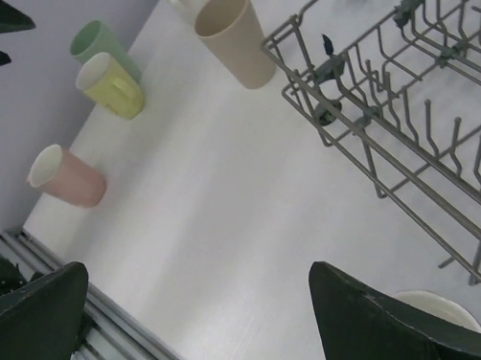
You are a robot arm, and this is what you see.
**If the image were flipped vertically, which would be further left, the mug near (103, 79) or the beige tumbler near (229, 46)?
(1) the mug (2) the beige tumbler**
1

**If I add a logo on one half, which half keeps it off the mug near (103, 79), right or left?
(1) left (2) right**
2

